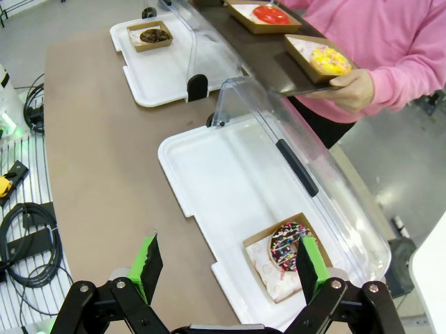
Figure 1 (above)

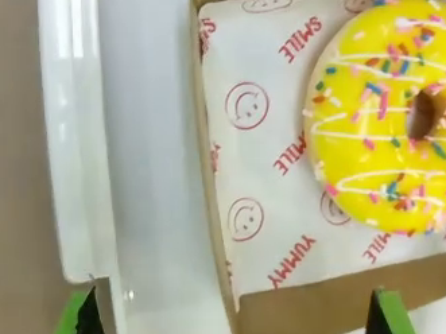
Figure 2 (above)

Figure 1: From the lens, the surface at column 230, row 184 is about 52.4 cm away.
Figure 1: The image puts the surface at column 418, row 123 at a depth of 234.6 cm.
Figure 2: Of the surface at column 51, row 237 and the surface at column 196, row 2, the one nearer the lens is the surface at column 196, row 2.
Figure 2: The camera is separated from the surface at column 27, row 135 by 17.1 cm.
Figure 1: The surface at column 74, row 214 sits 44.4 cm from the camera.
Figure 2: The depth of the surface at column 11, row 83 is 16.5 cm.
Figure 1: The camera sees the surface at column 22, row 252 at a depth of 48.4 cm.
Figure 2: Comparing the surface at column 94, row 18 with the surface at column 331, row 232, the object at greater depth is the surface at column 331, row 232.
